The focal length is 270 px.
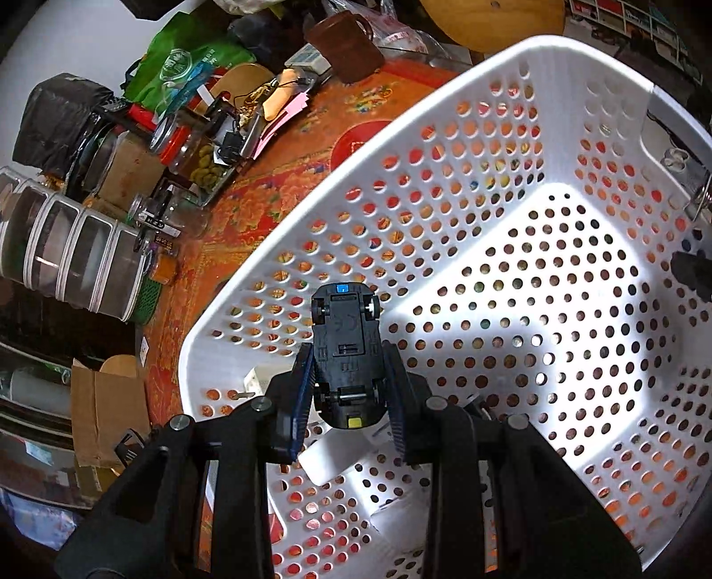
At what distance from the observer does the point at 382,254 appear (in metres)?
0.166

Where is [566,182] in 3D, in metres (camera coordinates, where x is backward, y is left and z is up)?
(-0.150, -0.167, 0.074)

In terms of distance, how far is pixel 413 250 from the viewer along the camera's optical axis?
17.3cm

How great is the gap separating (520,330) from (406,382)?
112 millimetres

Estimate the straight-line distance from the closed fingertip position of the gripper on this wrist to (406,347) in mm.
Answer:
77

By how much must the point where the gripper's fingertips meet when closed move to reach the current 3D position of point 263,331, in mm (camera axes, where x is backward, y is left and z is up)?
(-40, 55, 1)

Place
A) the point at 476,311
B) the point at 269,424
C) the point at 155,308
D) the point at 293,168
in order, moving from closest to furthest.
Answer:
the point at 269,424 < the point at 476,311 < the point at 293,168 < the point at 155,308

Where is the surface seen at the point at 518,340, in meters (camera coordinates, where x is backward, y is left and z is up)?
(-0.151, -0.111, -0.040)

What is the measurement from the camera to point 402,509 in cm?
13.2

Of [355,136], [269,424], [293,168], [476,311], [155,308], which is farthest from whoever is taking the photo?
[155,308]

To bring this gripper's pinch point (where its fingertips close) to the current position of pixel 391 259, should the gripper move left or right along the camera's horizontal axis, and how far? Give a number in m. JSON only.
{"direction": "right", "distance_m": 0.027}

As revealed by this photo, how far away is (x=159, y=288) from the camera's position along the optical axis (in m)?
0.547

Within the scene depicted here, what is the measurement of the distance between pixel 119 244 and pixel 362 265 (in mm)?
628

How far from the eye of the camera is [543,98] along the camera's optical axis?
101 mm

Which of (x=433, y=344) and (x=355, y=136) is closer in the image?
(x=433, y=344)

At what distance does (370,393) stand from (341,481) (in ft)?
0.433

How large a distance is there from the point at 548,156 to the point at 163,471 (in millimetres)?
251

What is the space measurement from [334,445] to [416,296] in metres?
0.120

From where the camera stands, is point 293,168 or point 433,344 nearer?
point 433,344

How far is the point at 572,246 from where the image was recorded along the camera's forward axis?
14.3cm

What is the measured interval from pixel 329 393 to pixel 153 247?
0.571m

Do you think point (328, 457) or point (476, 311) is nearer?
point (328, 457)

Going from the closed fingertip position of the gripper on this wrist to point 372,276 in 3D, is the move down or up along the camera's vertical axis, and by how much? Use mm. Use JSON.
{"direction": "up", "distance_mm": 37}

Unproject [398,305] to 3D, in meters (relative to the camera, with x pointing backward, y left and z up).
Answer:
(-0.204, -0.038, -0.019)

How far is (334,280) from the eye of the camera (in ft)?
0.539

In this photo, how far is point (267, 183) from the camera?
1.299 feet

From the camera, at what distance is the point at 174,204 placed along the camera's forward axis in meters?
0.418
